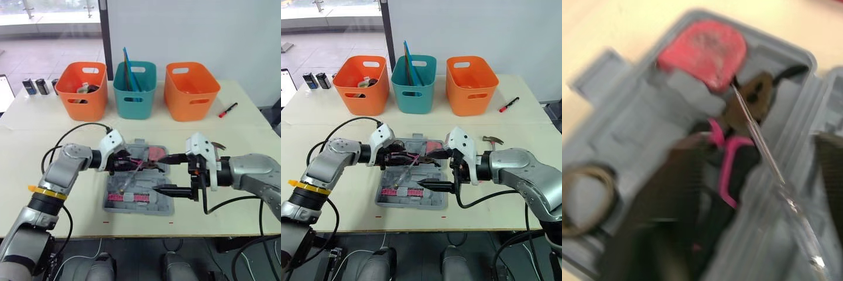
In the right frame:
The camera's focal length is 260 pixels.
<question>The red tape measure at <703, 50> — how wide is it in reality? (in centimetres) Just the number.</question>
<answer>5.5</answer>
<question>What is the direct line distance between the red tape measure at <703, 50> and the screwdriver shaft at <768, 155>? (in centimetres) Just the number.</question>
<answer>9.4</answer>
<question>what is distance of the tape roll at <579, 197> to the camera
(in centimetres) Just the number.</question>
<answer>15.4</answer>
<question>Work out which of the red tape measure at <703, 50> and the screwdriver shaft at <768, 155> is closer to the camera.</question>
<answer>screwdriver shaft</answer>
